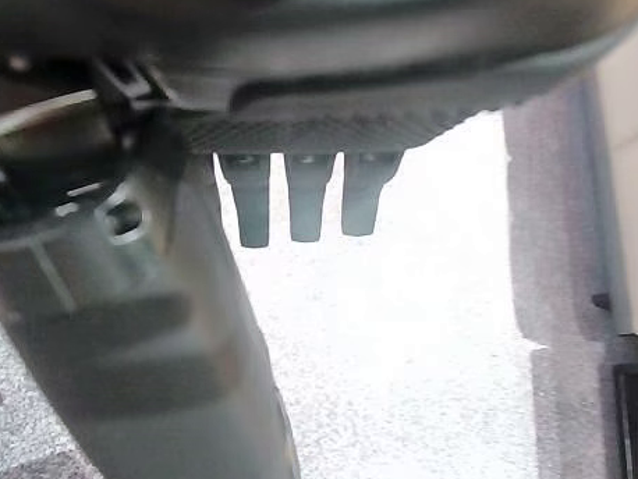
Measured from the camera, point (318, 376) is 0.50 meters away.
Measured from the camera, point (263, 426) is 0.08 meters away.
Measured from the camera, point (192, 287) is 0.06 meters away.
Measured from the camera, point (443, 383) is 0.55 meters away.
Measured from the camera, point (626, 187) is 0.61 meters away.
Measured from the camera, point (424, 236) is 0.62 meters away.
